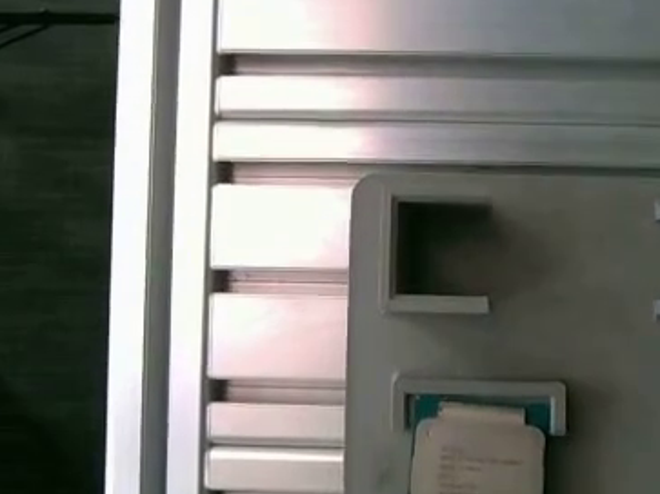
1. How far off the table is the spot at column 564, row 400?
about 0.019 m
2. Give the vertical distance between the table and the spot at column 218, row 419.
about 0.000 m
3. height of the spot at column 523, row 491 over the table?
about 0.022 m
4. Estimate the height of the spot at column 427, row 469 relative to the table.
about 0.023 m
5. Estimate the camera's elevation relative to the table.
about 0.262 m
